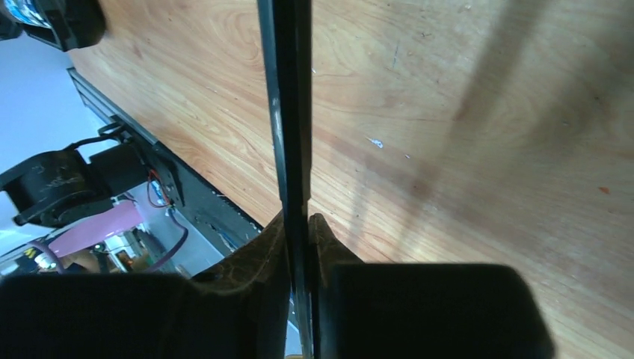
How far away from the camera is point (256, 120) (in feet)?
0.690

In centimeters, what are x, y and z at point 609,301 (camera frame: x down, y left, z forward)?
(4.1, -9.9, 10.6)

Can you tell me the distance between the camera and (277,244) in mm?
102

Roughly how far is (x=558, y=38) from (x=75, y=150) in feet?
1.629

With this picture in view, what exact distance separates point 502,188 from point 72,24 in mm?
385

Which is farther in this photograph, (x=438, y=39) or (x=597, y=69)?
(x=438, y=39)

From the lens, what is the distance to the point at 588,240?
0.102 m

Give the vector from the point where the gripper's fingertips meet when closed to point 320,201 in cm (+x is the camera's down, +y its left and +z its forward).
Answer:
(-0.3, -1.0, 5.3)

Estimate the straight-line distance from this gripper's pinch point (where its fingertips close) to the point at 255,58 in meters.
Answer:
0.094

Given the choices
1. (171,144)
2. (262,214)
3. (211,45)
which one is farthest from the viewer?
(171,144)

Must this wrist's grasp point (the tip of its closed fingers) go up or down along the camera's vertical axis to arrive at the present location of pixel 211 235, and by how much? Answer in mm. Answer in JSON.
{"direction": "down", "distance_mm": 58}

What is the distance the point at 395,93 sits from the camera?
0.127 metres

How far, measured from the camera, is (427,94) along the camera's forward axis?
0.386ft

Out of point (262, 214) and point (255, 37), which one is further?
point (262, 214)

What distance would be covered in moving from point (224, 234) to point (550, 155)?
337mm

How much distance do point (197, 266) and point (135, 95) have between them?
1.083ft

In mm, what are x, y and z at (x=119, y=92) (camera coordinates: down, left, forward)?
(-113, 256, 421)

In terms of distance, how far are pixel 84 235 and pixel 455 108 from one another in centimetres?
89.0

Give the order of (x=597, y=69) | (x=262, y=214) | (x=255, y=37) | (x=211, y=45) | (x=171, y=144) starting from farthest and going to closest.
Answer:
(x=171, y=144), (x=262, y=214), (x=211, y=45), (x=255, y=37), (x=597, y=69)

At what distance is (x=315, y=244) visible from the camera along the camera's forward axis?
99mm

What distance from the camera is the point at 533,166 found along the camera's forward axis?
10.3cm

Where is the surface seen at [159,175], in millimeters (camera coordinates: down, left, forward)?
(-3, 214, 443)

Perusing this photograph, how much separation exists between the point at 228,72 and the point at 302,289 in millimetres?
152

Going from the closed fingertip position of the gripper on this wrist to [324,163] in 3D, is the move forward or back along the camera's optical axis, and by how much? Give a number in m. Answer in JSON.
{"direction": "forward", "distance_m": 0.032}

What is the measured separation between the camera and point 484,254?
13.3cm

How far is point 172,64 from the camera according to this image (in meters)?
0.263
